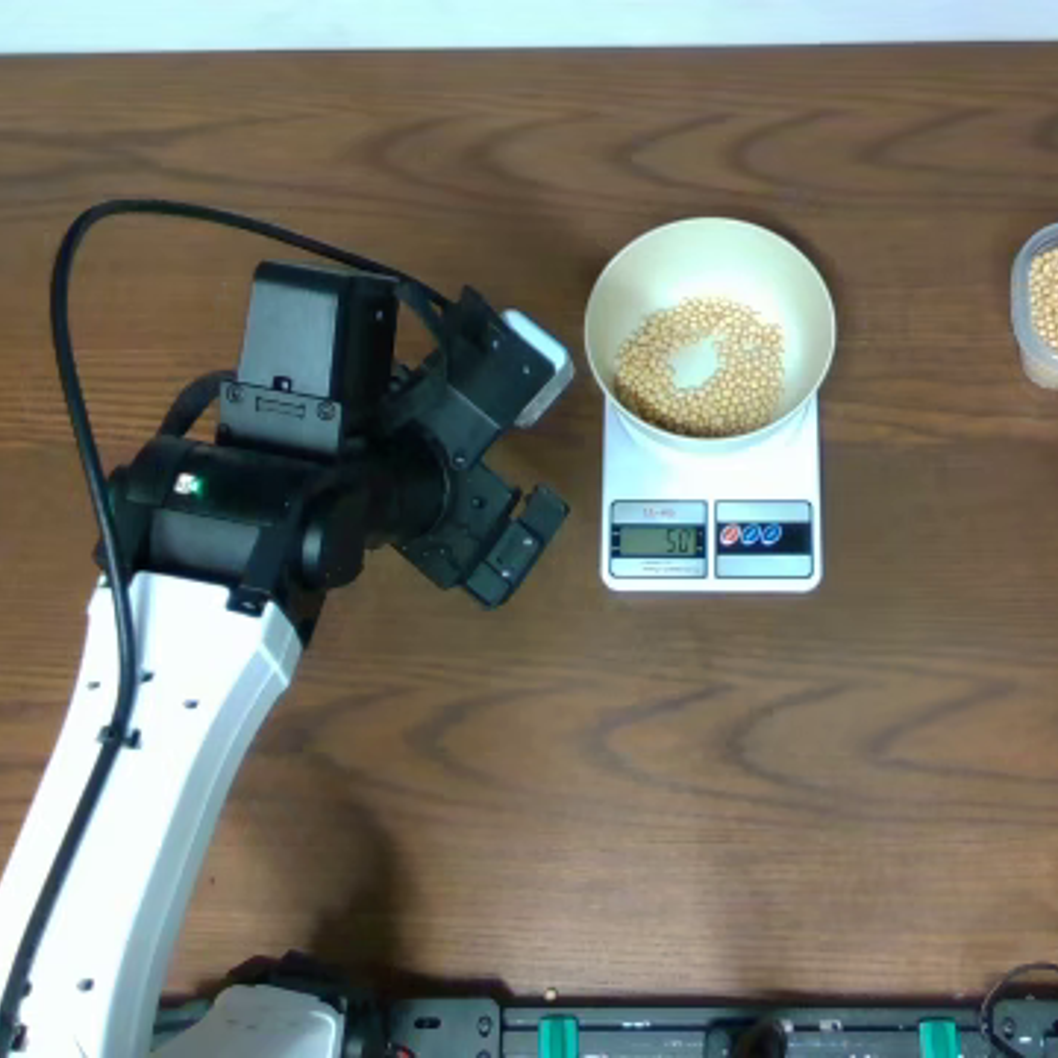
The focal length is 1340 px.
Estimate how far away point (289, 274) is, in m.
0.522
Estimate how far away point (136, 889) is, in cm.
42.4
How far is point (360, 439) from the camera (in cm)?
58.8
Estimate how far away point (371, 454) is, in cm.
58.5
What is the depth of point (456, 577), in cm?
65.1
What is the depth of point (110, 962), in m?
0.413
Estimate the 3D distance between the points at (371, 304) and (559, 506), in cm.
15.3
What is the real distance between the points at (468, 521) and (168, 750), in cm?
23.0
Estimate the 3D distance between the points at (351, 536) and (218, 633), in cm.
7.9
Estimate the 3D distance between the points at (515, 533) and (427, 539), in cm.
4.3
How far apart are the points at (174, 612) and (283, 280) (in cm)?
14.0
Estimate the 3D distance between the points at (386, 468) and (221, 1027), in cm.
27.3
